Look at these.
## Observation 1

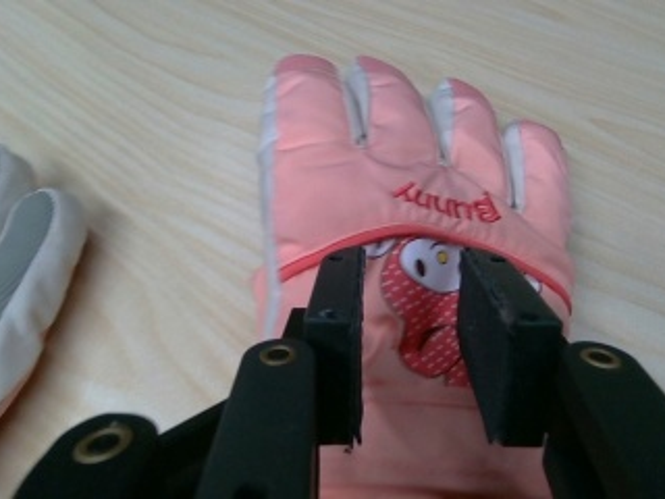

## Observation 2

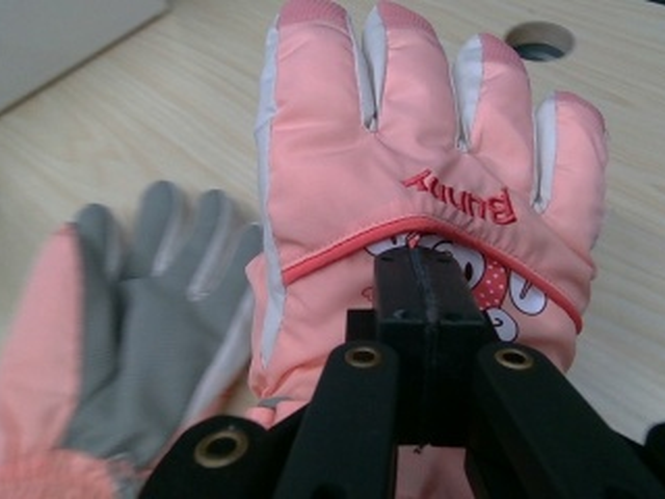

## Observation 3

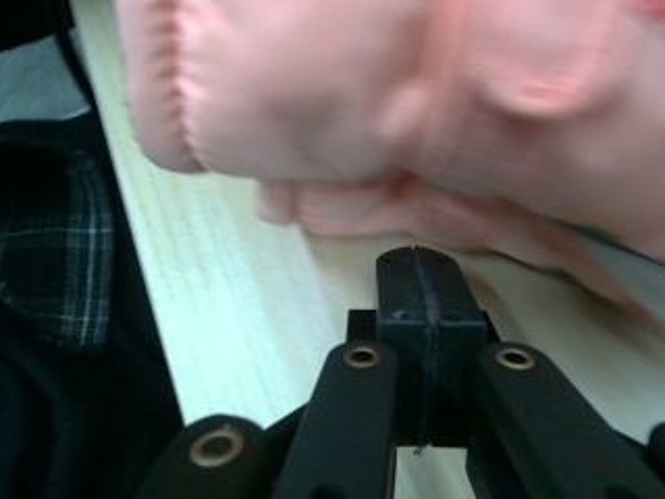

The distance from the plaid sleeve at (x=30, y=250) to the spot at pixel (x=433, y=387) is 0.27 m.
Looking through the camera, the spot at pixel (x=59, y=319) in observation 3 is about 0.25 m away.
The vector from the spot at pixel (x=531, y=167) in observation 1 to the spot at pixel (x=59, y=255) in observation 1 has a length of 0.17 m.
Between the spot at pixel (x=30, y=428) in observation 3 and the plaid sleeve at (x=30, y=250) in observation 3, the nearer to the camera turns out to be the spot at pixel (x=30, y=428) in observation 3.
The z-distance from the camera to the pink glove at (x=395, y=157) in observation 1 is 0.14 m.
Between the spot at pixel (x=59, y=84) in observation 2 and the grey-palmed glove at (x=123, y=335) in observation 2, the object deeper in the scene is the spot at pixel (x=59, y=84) in observation 2.
